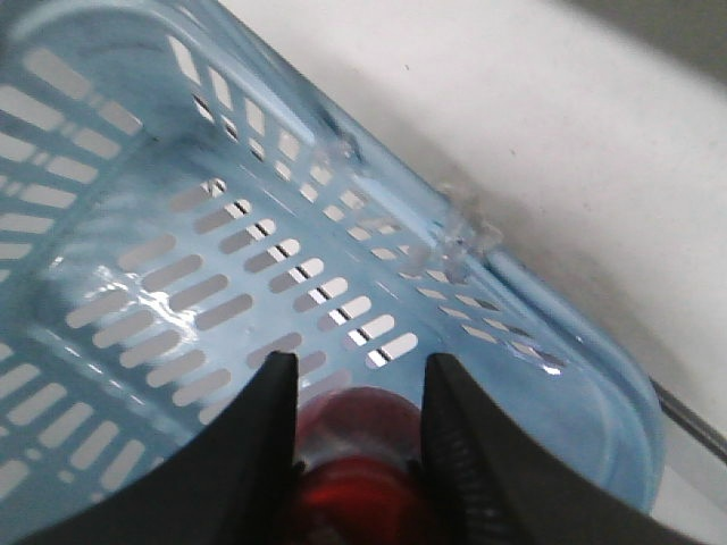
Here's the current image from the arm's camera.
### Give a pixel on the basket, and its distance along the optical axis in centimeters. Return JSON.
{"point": [172, 273], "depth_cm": 33.2}

